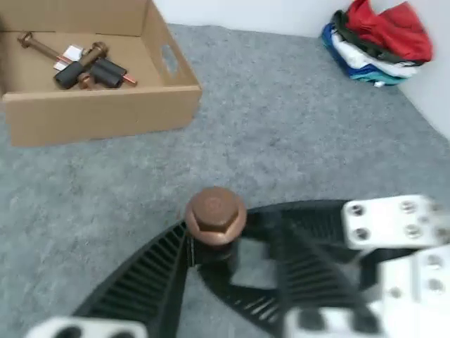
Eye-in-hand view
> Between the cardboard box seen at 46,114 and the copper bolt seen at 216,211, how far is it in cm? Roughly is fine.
25
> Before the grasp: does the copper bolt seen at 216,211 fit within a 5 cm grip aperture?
Yes.
